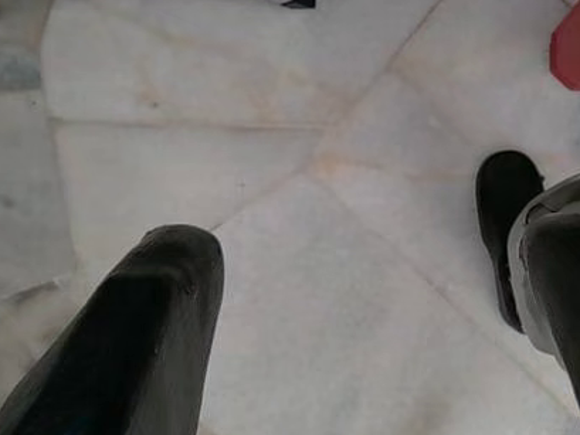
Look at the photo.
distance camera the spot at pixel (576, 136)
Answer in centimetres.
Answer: Approx. 59.5 centimetres.
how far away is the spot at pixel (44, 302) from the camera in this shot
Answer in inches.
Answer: Approx. 29.8 inches.
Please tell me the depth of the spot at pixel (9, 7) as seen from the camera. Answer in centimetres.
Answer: Approx. 73.3 centimetres.
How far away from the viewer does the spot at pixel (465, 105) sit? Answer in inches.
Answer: Approx. 24.3 inches.
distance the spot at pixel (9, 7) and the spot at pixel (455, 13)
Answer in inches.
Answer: Approx. 21.3 inches.
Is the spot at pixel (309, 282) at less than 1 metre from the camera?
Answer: Yes.
